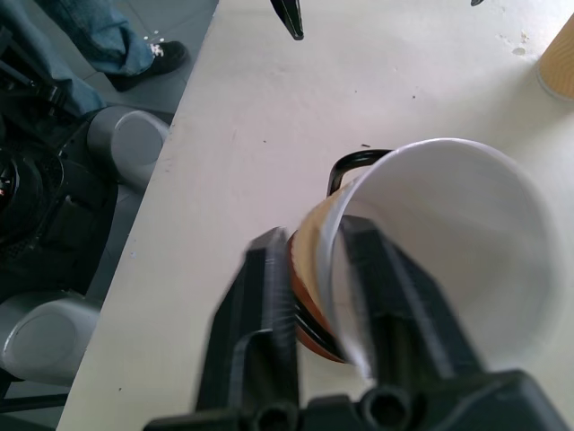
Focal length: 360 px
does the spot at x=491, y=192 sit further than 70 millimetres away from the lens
Yes
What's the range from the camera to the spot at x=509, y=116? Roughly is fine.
The depth is 28 centimetres.
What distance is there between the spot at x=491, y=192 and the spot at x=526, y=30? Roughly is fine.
That's roughly 30 centimetres.
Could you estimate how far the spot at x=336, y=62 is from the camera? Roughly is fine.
Roughly 29 centimetres.
